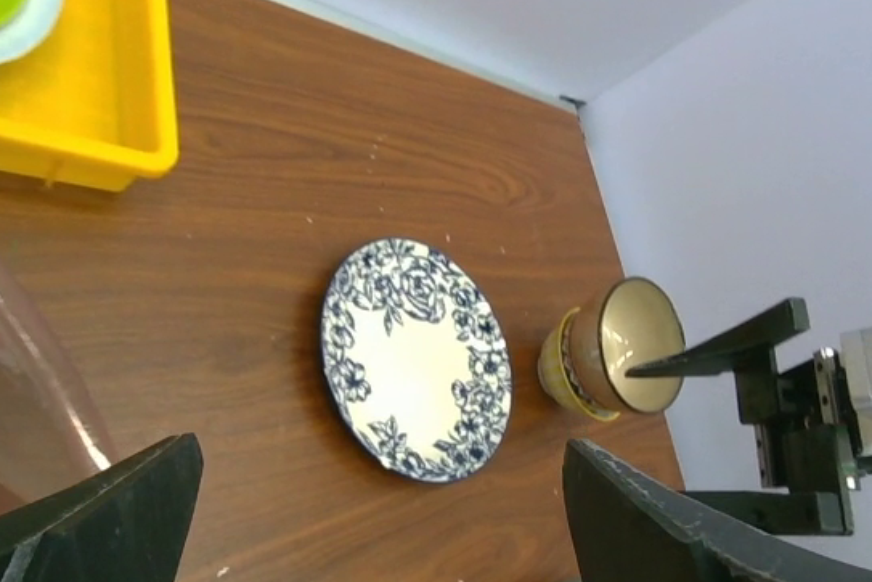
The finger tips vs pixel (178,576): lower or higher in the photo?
higher
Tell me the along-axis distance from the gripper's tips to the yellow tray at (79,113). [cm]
approx. 31.6 centimeters
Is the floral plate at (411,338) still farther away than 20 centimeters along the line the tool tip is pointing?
yes
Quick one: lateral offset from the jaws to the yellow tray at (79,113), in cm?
21.4 centimeters to the left
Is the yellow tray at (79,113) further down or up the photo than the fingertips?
up
